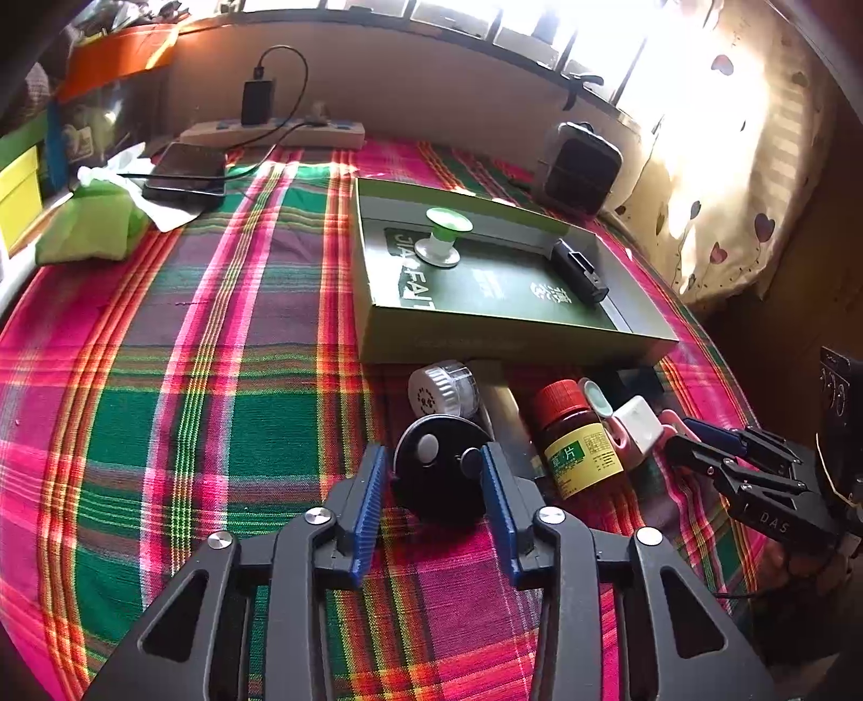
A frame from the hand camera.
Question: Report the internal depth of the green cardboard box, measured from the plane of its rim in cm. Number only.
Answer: 4

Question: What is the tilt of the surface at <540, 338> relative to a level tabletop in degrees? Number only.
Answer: 89

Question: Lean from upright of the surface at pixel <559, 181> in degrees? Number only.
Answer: 6

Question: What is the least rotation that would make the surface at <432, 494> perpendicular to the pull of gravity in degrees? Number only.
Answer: 32

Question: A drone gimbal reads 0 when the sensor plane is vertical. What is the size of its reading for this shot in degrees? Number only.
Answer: 46

